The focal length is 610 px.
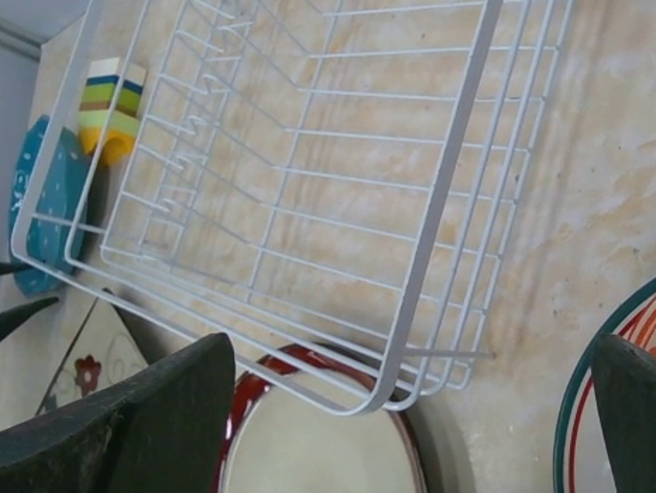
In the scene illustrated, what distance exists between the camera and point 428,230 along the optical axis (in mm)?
242

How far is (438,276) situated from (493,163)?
0.08 metres

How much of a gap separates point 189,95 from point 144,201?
11.2 centimetres

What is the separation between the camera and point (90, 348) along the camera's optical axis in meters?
0.61

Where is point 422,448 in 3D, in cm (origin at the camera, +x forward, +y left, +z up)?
(34.9, -5.5, -11.8)

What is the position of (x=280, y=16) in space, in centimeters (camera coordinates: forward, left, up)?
(55.5, 4.0, 20.3)

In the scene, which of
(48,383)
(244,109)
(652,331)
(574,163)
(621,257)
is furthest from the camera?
(48,383)

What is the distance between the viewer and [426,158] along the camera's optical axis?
0.40 metres

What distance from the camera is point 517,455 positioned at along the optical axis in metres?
0.31

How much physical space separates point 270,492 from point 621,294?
0.893ft

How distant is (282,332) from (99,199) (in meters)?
0.39

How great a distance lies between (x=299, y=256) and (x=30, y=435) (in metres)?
0.37

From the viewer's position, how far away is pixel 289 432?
42.6 cm

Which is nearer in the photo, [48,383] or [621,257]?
[621,257]

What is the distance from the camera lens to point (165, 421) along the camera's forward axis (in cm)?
11.2

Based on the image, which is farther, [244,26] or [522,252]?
[244,26]

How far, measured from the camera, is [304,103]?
1.650 ft

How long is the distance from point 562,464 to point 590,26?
243mm

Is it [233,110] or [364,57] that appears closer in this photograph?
[364,57]

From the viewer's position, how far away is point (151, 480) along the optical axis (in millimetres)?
107

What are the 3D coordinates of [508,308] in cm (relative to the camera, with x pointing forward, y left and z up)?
(33.1, -10.1, -3.5)

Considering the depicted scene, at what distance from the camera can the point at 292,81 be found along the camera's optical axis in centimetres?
52.0

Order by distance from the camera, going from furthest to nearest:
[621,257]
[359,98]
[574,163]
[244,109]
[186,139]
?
[186,139] > [244,109] > [359,98] > [574,163] > [621,257]
